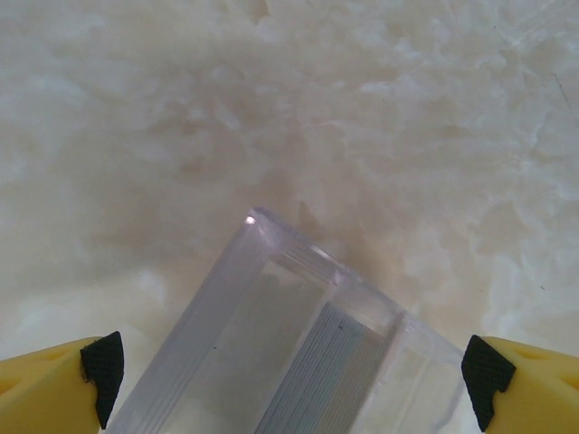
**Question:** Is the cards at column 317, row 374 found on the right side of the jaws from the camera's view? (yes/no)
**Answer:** Yes

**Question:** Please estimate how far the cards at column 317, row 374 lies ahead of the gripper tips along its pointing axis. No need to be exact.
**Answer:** The along-axis distance from the fingertips to the cards at column 317, row 374 works out to 5 centimetres.

